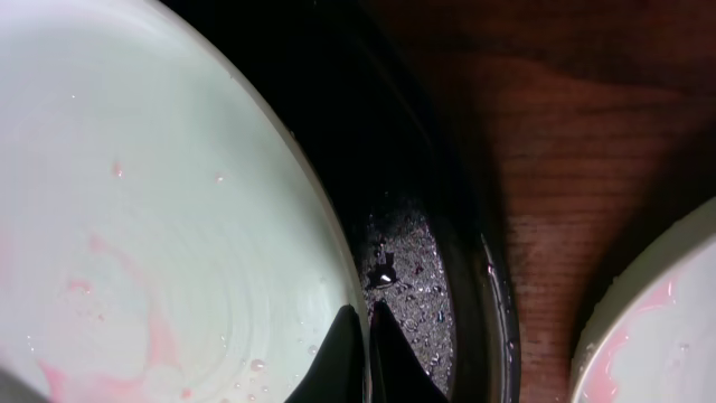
Q: Where along the depth axis is the point at (581, 34), counting from the camera? I need it in meters. Roughly is fine.
A: The camera is separated from the point at (581, 34) by 0.09 m.
Q: distance the point at (675, 358) and the point at (536, 81)
I need it in meters. Roughly is fine.
A: The direct distance between the point at (675, 358) and the point at (536, 81) works out to 0.09 m.
Q: Estimate depth: the point at (536, 81). I need it in meters. Roughly is fine.
A: The point at (536, 81) is at a depth of 0.09 m.
Q: Estimate, in the real 3D scene, the distance from the point at (238, 162) to the point at (581, 34). I need it in meters. Roughly is fine.
A: Measured point to point, the point at (238, 162) and the point at (581, 34) are 0.10 m apart.
Q: how far away is the point at (238, 162) from the camera in this shot
I need it in meters. Roughly is fine.
A: The point at (238, 162) is at a depth of 0.11 m.
Q: How far is the point at (611, 72) from where the picture was taken? I need it in meters. Roughly is fine.
A: The distance from the camera to the point at (611, 72) comes out to 0.09 m.
